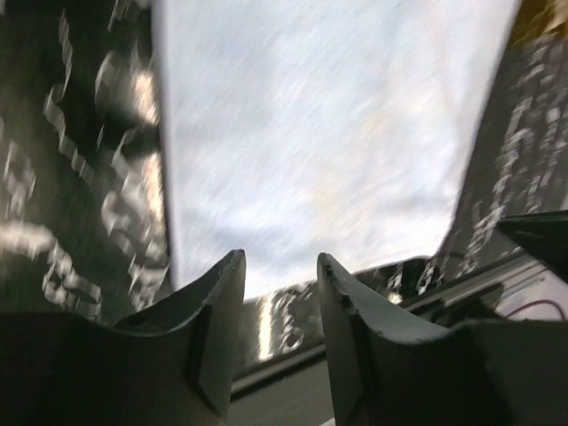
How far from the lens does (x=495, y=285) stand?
59.8 cm

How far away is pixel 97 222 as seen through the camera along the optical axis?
0.208 meters

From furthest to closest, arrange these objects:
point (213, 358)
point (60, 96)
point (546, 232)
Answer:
point (546, 232) > point (60, 96) > point (213, 358)

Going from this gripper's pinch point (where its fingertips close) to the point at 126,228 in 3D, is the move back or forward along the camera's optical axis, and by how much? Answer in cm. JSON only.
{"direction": "forward", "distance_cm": 7.0}

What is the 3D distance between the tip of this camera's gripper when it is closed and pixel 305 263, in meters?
0.174

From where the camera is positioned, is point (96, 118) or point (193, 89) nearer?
point (96, 118)

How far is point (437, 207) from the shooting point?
40.3cm

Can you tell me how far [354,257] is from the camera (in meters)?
0.357

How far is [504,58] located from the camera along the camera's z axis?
1.178 feet

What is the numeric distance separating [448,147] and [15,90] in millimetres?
366

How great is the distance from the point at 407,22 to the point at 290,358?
333mm

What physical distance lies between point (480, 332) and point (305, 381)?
0.404m

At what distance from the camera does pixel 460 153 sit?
385mm

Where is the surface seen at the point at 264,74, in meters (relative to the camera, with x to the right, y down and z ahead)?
(-0.013, -0.094, 0.227)

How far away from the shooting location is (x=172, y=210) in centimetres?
23.1

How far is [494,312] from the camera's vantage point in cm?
55.9

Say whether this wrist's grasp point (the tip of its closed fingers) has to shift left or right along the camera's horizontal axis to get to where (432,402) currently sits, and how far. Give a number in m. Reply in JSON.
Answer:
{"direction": "right", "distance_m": 0.021}

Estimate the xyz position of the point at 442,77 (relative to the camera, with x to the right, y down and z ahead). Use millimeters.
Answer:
(146, -129, 320)

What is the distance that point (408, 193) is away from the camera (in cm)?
36.3

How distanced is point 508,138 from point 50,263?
493 millimetres

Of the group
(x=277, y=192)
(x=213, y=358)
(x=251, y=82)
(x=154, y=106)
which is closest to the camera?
(x=213, y=358)

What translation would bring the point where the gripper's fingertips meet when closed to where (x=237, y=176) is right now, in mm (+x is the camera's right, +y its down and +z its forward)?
(-32, -48, 98)

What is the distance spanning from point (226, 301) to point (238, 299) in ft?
0.087

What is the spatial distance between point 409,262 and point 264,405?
9.16 inches

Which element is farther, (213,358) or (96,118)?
(96,118)

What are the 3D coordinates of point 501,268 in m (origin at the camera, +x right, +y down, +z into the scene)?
(0.372, 0.089, 0.588)
